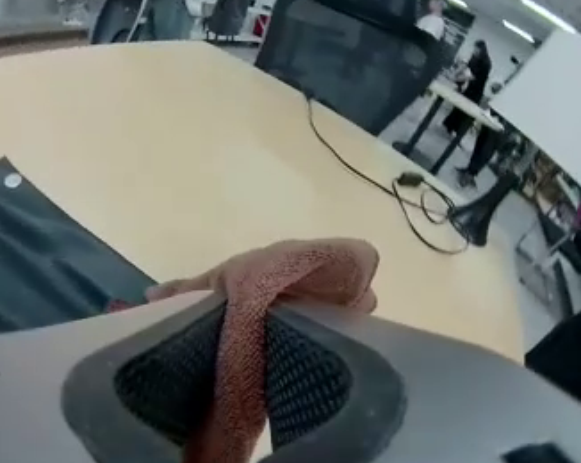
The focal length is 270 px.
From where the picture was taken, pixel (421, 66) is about 502 mm away.
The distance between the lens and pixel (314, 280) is 109 mm.
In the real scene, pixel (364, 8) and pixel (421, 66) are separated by 197 mm, point to point.
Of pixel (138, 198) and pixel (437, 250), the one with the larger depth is pixel (437, 250).
